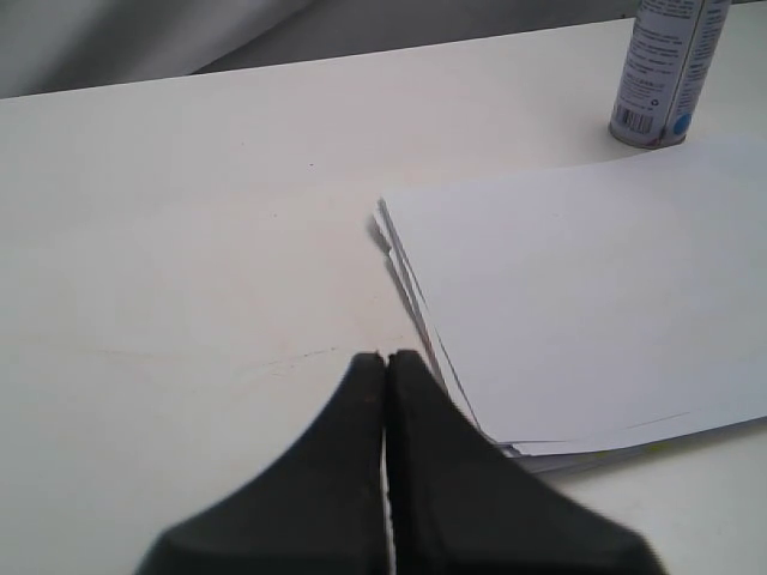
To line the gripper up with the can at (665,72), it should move 20.9 cm right and 4.8 cm up.
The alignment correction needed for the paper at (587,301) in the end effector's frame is 11.8 cm right and 7.1 cm down.
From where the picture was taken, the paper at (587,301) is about 34.4 cm away.
